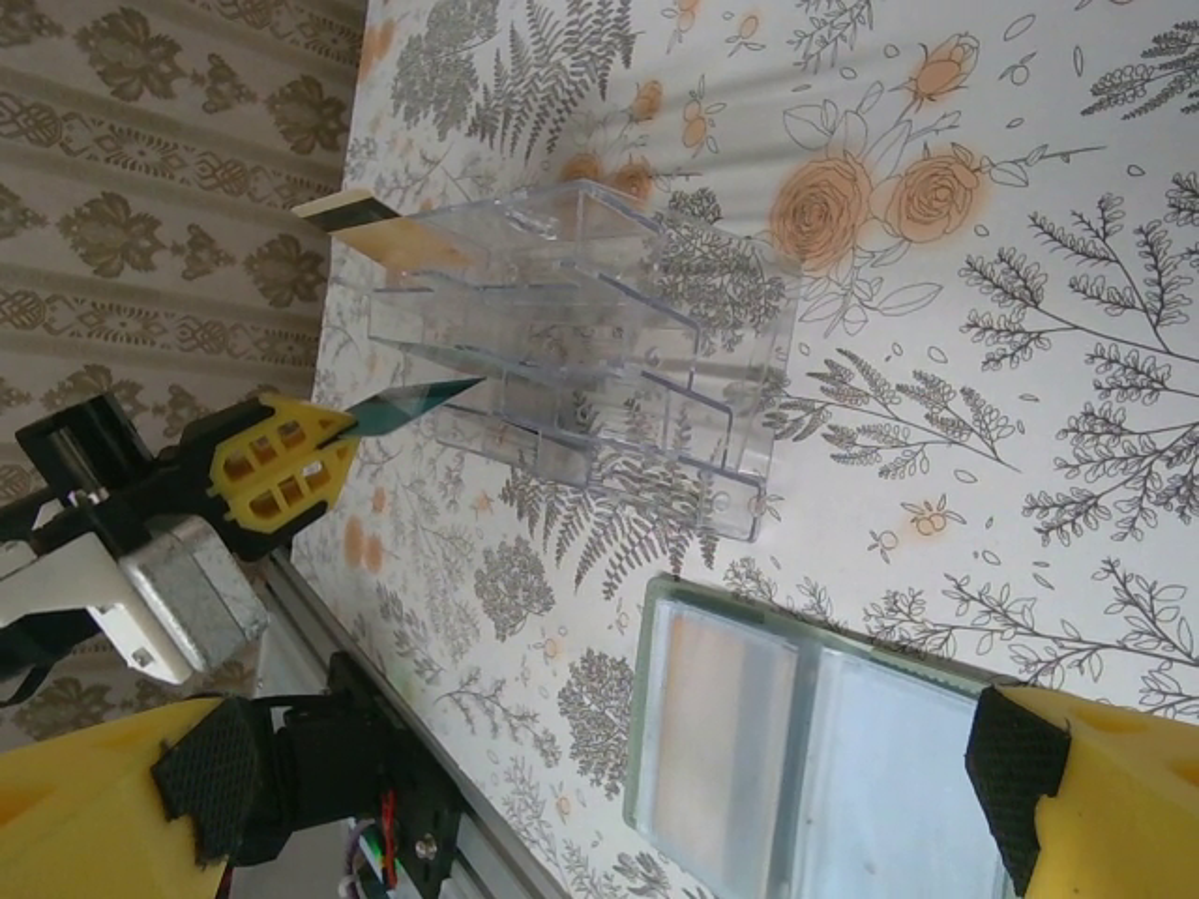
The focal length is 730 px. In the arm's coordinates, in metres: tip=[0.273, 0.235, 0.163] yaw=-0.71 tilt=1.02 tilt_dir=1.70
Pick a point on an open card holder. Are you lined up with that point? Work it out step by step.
Open card holder: pixel (787, 750)
Where the gripper would land if lowered straight down: (1059, 641)
Error right in the picture ≈ -0.082 m
Error up in the picture ≈ -0.039 m
Picture right, in the arm's axes = (cos(yaw), sin(yaw)) = (cos(-0.71), sin(-0.71)) = (0.758, -0.652)
Picture up, in the arm's axes = (-sin(yaw), cos(yaw)) = (0.652, 0.758)
Move = error right · picture right + error up · picture up = -0.082 · (0.758, -0.652) + (-0.039) · (0.652, 0.758) = (-0.088, 0.024) m
Target = tip + move = (0.273, 0.235) + (-0.088, 0.024) = (0.185, 0.259) m
Length of the move = √((-0.088)² + 0.024²) = 0.091 m
Lined up (within 0.02 m)? 0.091 ≥ 0.02, so no
